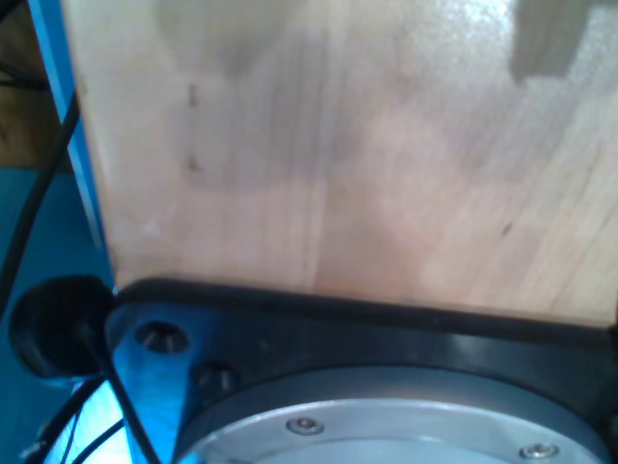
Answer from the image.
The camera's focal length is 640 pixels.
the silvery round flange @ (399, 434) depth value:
0.14 m
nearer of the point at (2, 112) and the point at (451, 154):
The point at (451, 154)
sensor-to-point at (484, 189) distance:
0.11 m
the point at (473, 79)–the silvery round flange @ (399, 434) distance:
0.08 m
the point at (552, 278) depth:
0.13 m
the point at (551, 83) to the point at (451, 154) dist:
0.02 m
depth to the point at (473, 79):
0.10 m
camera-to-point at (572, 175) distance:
0.11 m
